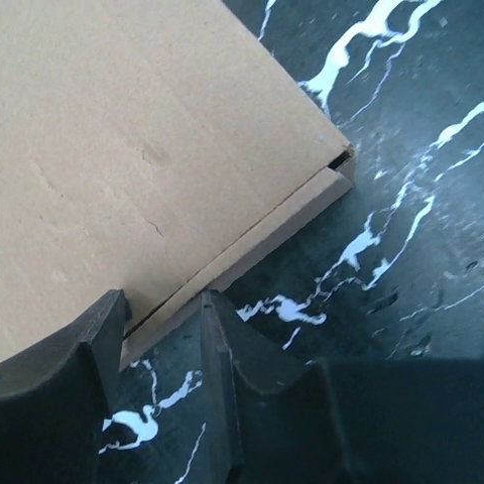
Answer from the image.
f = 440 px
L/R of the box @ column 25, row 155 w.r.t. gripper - left
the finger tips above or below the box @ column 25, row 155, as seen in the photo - below
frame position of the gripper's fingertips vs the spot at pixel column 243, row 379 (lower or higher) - higher
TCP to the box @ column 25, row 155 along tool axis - 5.3 centimeters
